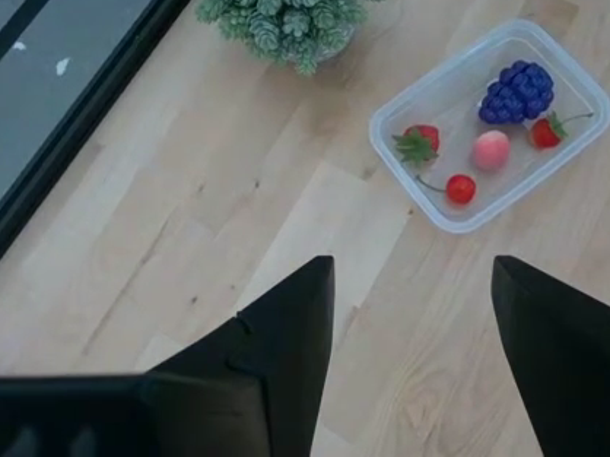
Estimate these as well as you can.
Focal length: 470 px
Horizontal side of the fingertips where the strawberry at x=418, y=143 appears: right
For horizontal centring in the image, the peach-coloured ball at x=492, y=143 has to move to the left.
